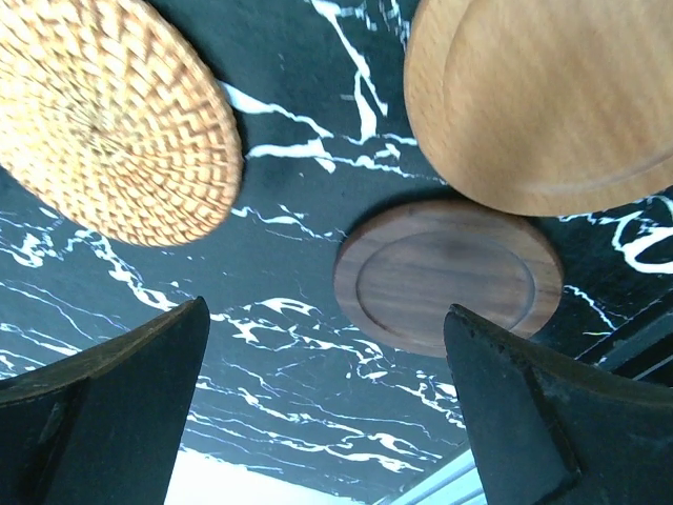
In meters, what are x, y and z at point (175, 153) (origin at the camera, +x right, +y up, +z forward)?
(-0.053, 0.035, 0.143)

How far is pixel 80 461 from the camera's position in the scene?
0.074 metres

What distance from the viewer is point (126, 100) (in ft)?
0.434

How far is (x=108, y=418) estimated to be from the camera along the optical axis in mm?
83

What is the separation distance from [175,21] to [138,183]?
0.063m

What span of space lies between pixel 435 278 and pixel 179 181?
0.346 feet

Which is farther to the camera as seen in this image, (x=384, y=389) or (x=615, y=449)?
(x=384, y=389)

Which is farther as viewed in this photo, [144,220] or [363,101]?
[144,220]

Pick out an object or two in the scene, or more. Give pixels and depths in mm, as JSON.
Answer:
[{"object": "woven coaster", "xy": [105, 116], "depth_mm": 139}, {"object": "dark brown coaster", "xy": [447, 276], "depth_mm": 162}, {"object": "orange-brown coaster", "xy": [547, 96], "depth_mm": 107}]

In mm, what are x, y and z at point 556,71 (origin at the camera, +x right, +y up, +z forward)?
(58, 46, 103)

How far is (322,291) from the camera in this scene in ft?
0.624

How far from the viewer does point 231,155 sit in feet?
0.459

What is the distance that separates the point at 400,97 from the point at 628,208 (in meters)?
0.083

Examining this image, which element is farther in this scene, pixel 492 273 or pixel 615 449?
pixel 492 273

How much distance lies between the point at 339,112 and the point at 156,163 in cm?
7.0

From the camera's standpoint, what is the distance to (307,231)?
166 mm

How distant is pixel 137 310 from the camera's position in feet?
0.766

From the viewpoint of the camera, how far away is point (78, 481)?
74mm
